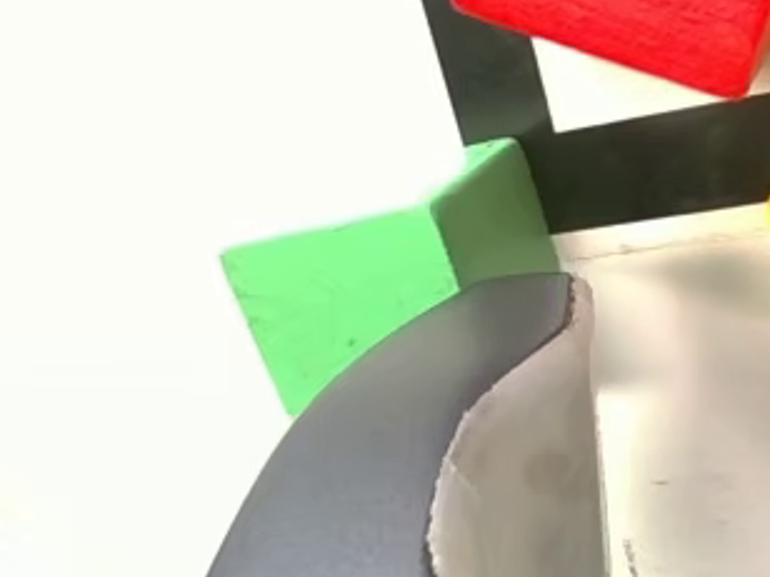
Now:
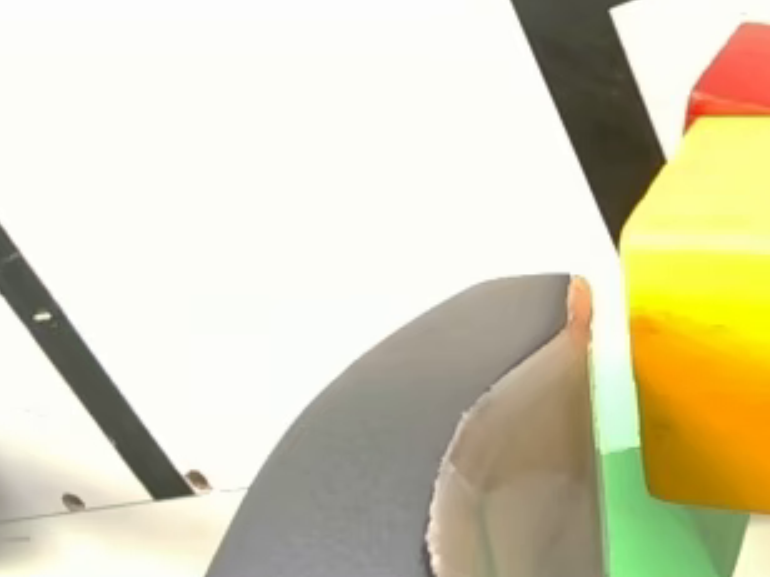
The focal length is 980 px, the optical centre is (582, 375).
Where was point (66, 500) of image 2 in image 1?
out of view
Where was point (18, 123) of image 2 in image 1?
out of view
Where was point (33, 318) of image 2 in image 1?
out of view
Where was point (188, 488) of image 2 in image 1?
out of view
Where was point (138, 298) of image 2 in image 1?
out of view
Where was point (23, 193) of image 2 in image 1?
out of view
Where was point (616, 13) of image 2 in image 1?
out of view
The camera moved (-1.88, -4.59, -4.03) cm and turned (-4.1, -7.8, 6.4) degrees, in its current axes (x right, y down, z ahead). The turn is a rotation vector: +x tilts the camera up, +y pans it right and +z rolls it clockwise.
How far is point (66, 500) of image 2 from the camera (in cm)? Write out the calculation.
In image 1: out of view, so can't triangulate
Depth by eye ≈ 33.5 cm
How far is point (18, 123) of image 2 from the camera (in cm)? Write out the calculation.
In image 1: out of view, so can't triangulate
Depth by eye ≈ 24.4 cm
